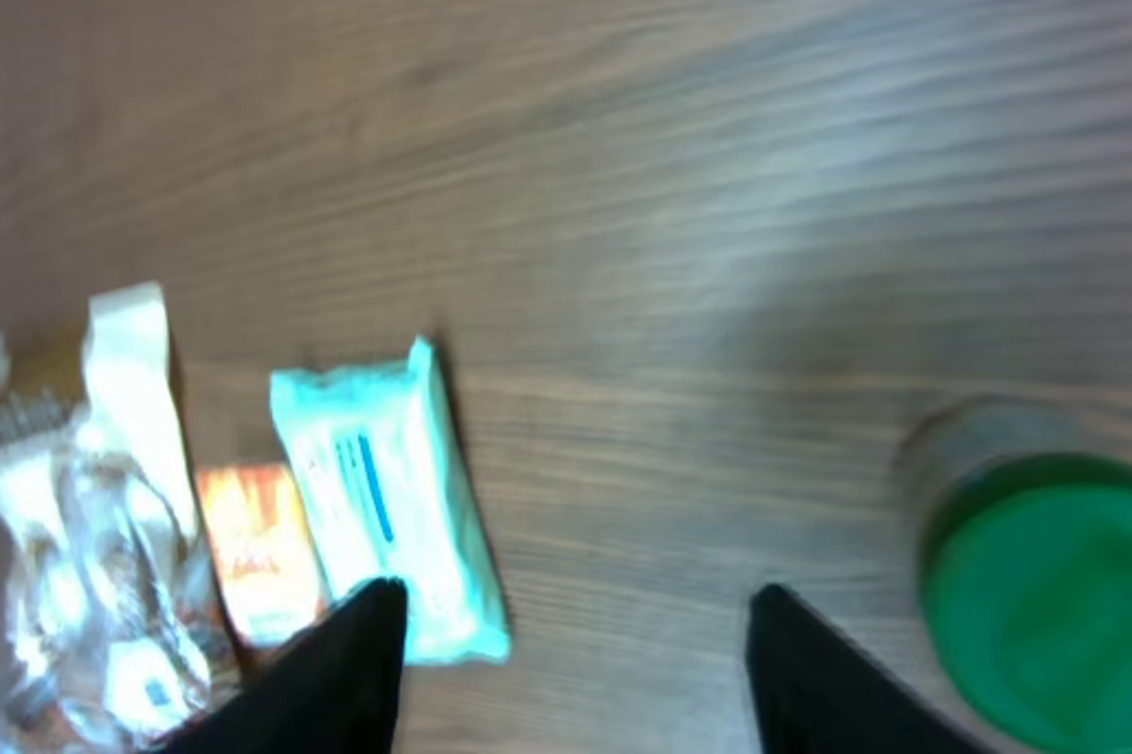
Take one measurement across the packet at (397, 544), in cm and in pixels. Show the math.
Actual size ≈ 12.6 cm
Edges: (349, 368), (430, 662)
Apparent size = √((430 - 349)² + (662 - 368)²) = 305 px
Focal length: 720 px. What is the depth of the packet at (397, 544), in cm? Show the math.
Depth = focal length × actual size / apparent size = 720 × 12.6 / 305 = 29.7 cm
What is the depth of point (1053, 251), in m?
0.216
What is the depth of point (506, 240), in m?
0.272
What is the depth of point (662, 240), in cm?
25.3
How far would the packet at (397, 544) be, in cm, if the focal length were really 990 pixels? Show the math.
Depth = focal length × actual size / apparent size = 990 × 12.6 / 305 = 40.9 cm
